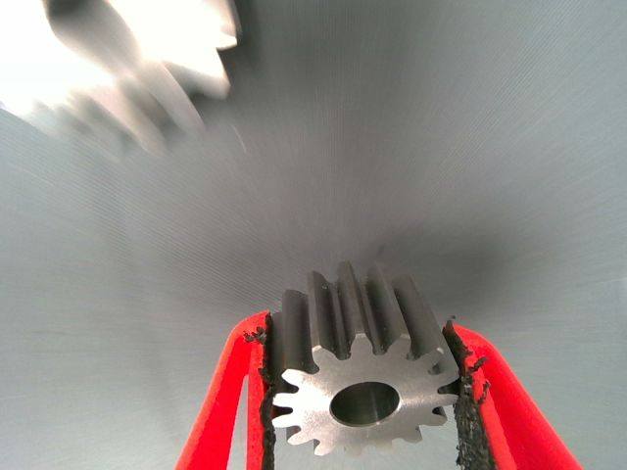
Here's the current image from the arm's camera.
The spot at pixel (72, 25) appears at a camera distance of 0.07 m.
Between the spot at pixel (144, 217) and the larger gear at (361, 376), the nearer to the camera turns out to be the larger gear at (361, 376).
Looking through the camera, the spot at pixel (597, 170) is about 0.11 m away.
The camera is separated from the spot at pixel (413, 142) by 0.11 m.
Between the spot at pixel (352, 382) and the spot at pixel (211, 287), the one closer to the camera is the spot at pixel (352, 382).
The spot at pixel (446, 280) has a depth from the camera of 0.13 m.
